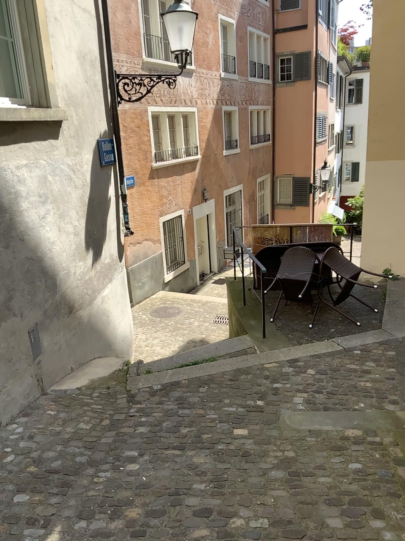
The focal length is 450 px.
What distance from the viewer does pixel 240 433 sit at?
3.20m

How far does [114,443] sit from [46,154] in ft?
8.18

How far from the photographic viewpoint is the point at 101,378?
444 centimetres

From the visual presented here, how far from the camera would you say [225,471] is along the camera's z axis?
8.89 ft

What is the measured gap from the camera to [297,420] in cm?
335

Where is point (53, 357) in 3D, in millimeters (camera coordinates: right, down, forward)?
(-1399, 818, 4176)

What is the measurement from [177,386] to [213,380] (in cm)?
35

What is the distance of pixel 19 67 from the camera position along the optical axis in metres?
3.89

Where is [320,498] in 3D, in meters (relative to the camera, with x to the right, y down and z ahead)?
(0.62, 1.22, 2.38)

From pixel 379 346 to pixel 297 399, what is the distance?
1.46 m

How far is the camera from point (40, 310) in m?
3.96

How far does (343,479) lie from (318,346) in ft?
7.71

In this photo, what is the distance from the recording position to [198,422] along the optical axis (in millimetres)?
3420

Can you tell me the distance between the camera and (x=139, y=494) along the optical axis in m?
2.53

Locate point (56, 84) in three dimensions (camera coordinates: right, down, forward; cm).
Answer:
(-135, -170, 416)

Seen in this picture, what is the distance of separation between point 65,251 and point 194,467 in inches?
98.5

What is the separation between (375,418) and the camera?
3285 mm

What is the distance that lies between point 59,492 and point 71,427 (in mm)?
834
